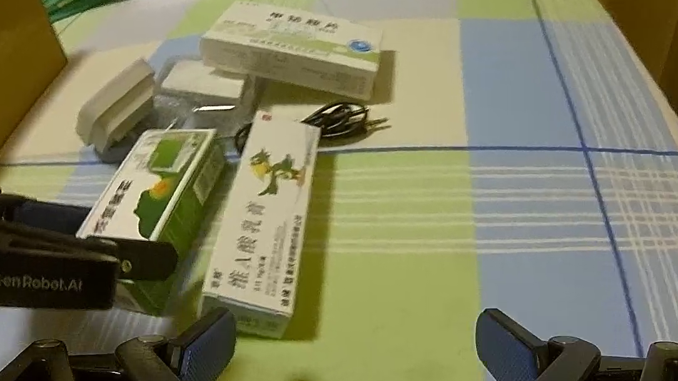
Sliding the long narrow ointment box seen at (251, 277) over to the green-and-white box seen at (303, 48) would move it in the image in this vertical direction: up.
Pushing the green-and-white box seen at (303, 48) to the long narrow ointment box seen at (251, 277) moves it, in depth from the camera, closer
